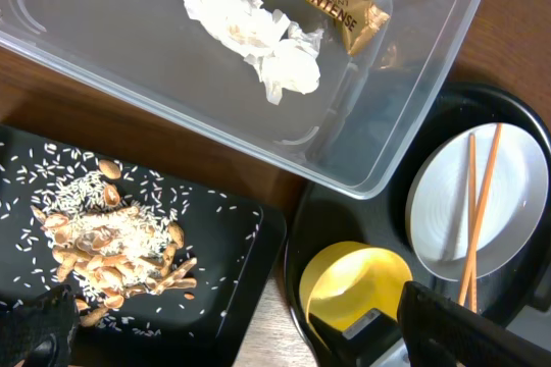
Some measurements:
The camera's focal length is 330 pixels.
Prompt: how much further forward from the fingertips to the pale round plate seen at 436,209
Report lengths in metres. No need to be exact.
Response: 0.26

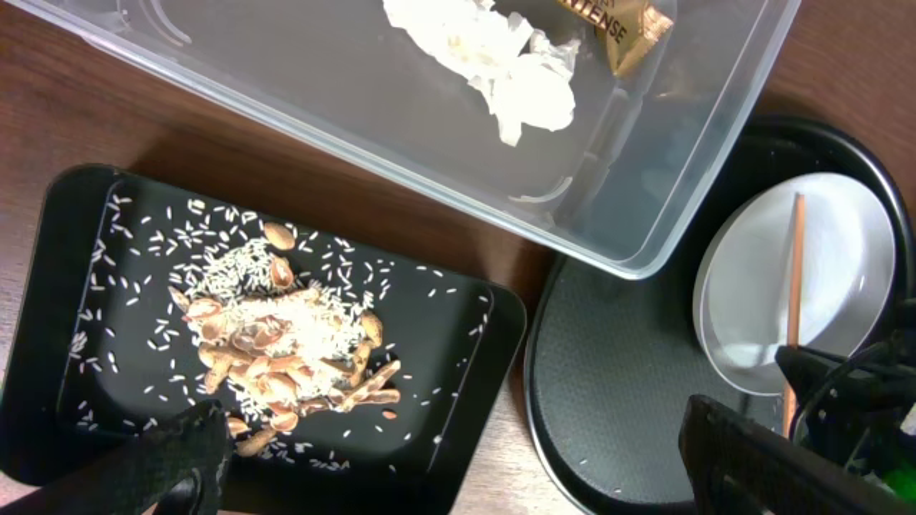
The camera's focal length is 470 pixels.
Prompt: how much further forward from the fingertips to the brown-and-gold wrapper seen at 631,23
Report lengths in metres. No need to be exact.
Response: 0.24

